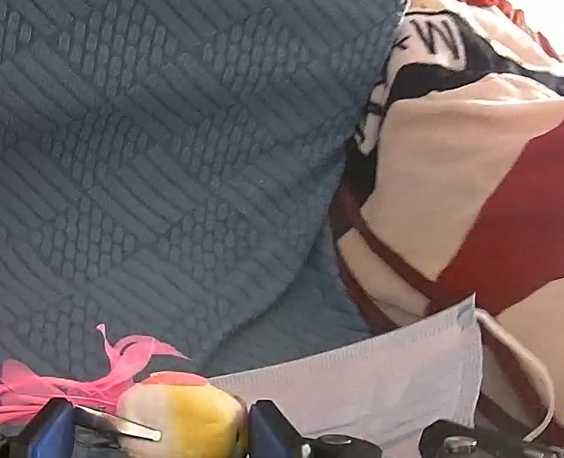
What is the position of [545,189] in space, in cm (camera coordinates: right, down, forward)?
(17.3, -2.8, 34.0)

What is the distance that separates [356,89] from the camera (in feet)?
1.45

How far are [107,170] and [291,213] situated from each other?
0.15 meters

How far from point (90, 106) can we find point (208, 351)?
7.15 inches

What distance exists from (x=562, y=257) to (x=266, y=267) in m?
0.22

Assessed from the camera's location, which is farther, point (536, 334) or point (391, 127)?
point (391, 127)

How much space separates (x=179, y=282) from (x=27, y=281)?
107 mm

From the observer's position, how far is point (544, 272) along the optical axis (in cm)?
33.0

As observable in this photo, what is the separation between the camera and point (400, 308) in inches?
16.42

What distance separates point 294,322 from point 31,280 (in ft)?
0.63

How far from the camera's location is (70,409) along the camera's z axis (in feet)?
0.41

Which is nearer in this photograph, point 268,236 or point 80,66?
point 80,66

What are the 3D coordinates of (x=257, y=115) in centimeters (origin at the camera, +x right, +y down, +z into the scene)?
(-1.7, -8.4, 41.9)

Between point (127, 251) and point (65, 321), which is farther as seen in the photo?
point (127, 251)

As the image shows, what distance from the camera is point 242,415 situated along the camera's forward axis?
5.65 inches

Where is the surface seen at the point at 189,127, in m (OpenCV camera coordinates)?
(-0.065, -0.074, 0.402)

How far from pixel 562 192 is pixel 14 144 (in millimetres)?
365

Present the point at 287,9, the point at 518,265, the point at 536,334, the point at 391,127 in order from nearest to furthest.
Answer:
the point at 536,334 → the point at 518,265 → the point at 287,9 → the point at 391,127

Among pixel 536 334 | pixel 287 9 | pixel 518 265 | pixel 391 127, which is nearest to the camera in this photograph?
pixel 536 334

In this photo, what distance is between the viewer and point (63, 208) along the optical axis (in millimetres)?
379

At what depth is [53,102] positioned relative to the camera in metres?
0.35

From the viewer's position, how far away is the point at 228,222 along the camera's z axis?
431 millimetres

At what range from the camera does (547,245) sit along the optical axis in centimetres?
33.2
